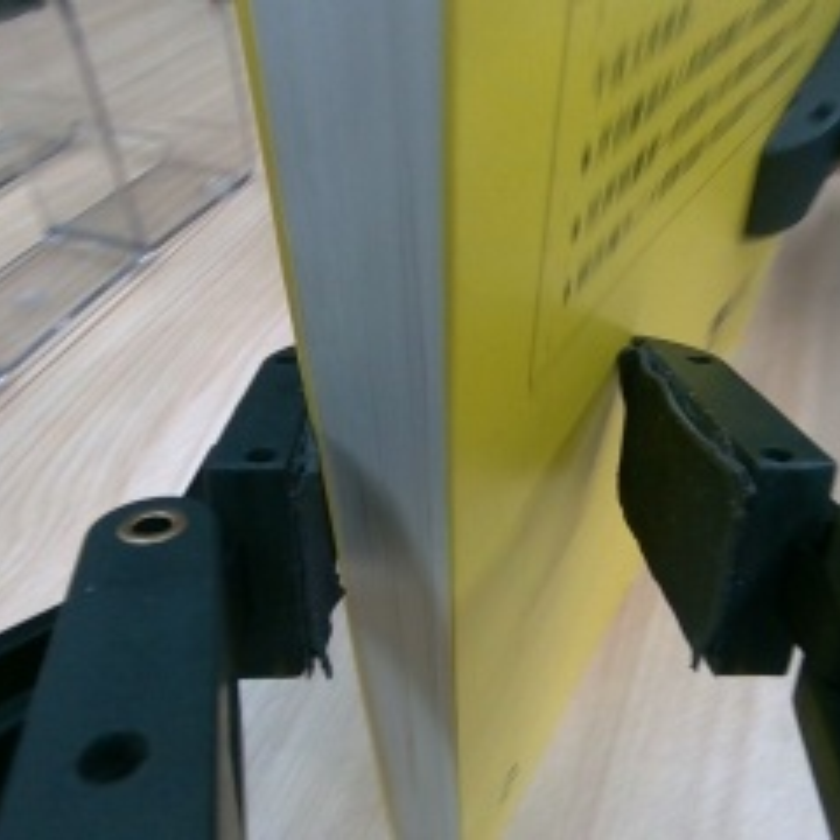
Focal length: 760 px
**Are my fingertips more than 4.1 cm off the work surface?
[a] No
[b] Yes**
b

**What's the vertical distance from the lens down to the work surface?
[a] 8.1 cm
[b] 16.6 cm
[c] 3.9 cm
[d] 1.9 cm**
b

